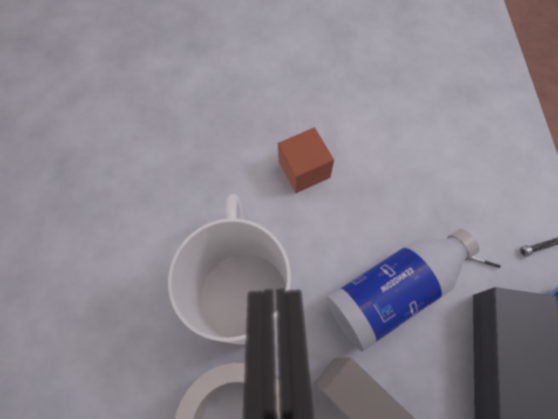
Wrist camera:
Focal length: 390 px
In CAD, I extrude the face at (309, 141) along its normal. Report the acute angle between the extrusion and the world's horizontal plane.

90°

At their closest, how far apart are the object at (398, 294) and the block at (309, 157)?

11.6 centimeters

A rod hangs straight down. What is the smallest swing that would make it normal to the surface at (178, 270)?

89°

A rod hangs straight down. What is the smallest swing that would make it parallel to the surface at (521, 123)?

90°

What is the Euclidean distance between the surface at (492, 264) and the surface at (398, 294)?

13.5 centimeters

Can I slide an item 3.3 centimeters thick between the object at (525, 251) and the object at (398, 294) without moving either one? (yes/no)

yes

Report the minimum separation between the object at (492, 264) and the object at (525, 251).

2.9 centimeters

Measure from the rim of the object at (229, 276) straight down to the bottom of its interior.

10.6 centimeters

